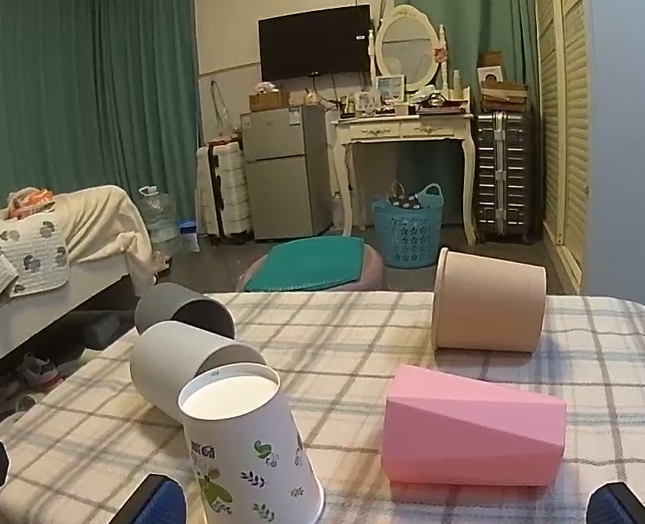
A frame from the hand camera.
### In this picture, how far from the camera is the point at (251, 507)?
21.5 centimeters

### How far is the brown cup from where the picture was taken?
35.8 centimeters

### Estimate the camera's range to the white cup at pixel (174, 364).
31.5 centimeters

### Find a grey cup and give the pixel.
(178, 309)

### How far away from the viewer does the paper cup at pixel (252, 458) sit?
21.1 centimeters

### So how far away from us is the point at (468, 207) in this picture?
250.3 centimeters

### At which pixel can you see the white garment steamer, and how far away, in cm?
Not in the image

